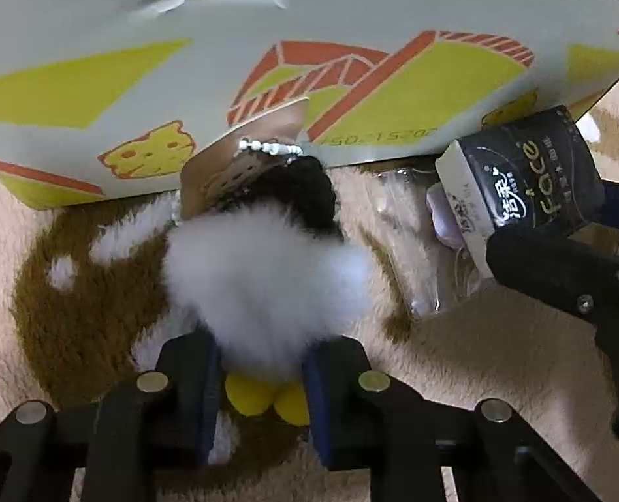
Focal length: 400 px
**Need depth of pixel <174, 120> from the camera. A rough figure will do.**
9cm

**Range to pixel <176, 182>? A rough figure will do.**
12cm

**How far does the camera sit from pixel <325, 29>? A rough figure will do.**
7cm

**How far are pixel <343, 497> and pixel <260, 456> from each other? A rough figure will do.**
3cm

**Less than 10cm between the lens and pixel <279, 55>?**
yes

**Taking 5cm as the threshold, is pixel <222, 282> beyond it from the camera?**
yes

